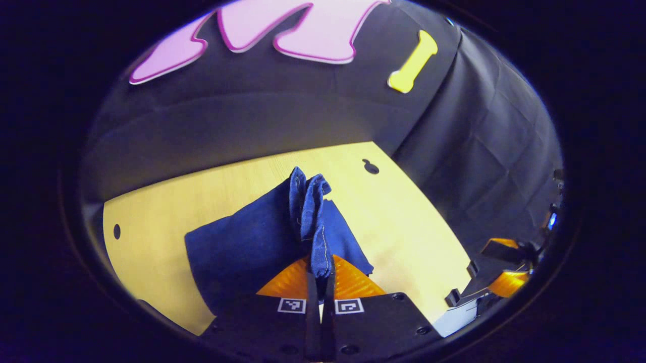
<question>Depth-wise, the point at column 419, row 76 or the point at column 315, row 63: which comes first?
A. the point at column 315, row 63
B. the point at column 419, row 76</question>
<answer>A. the point at column 315, row 63</answer>
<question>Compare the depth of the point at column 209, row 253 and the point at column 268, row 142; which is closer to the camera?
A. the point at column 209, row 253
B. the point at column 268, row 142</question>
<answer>A. the point at column 209, row 253</answer>
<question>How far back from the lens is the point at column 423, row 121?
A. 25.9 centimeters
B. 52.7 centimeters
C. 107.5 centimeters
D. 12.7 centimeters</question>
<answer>B. 52.7 centimeters</answer>
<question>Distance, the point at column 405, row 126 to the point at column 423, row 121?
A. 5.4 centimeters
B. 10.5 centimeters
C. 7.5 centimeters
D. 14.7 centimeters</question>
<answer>B. 10.5 centimeters</answer>
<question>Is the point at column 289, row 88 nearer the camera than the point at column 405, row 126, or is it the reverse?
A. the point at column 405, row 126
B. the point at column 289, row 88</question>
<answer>B. the point at column 289, row 88</answer>
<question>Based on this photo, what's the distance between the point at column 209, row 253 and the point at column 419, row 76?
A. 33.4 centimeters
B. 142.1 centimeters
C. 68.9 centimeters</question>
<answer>C. 68.9 centimeters</answer>
